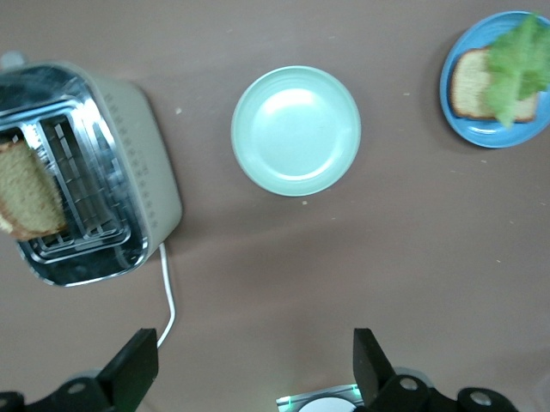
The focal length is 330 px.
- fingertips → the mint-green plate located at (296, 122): 0.42 m
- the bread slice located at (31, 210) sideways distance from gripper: 0.26 m to the left
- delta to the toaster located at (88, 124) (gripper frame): 0.19 m to the left, 0.14 m up, 0.20 m forward
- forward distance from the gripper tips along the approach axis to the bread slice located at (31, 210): 0.20 m
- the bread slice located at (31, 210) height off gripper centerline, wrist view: 0.04 m up
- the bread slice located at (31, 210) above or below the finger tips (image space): above
